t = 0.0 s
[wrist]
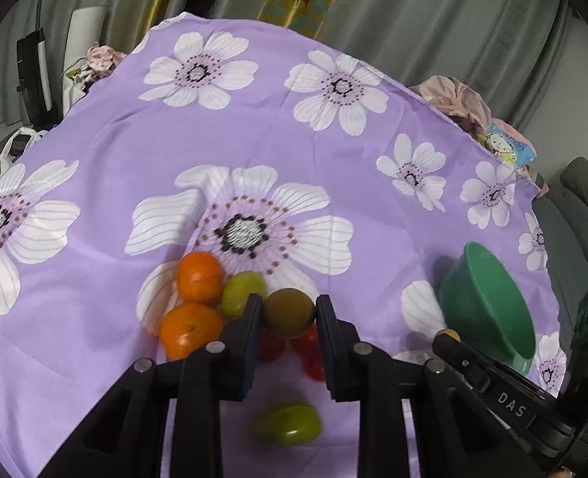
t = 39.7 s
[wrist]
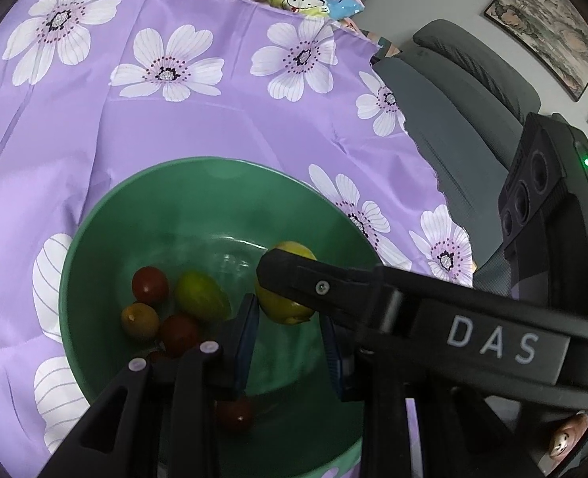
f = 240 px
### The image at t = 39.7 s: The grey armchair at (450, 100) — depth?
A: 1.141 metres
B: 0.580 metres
B: 0.580 metres

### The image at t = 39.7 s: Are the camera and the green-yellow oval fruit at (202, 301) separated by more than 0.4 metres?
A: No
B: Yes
A: No

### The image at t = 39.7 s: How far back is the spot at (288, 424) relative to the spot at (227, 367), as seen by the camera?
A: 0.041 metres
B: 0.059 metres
B: 0.059 metres

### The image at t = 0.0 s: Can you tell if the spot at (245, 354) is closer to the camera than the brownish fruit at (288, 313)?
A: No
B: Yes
B: Yes

